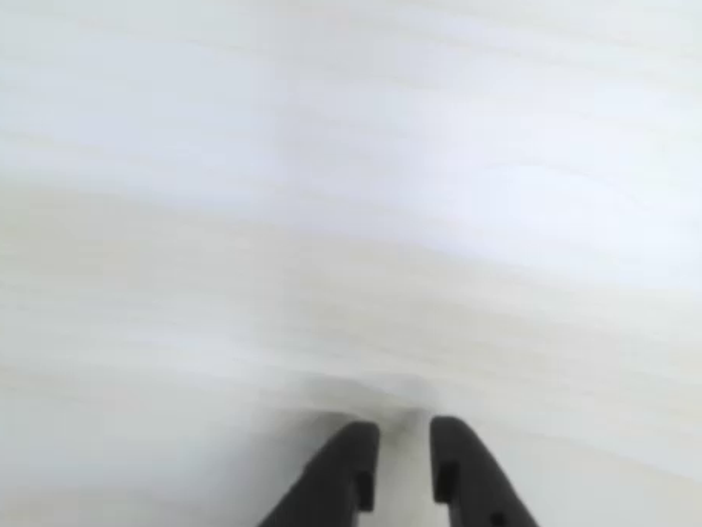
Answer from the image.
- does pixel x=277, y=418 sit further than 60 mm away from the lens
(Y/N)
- Y
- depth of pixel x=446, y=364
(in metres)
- That's 0.128 m.
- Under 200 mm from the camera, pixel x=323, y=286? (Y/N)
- Y
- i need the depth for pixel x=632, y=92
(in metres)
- Roughly 0.130 m.
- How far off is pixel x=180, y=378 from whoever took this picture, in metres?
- Maybe 0.125 m.
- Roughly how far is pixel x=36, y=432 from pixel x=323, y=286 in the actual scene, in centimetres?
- I'd say 7.6 cm.
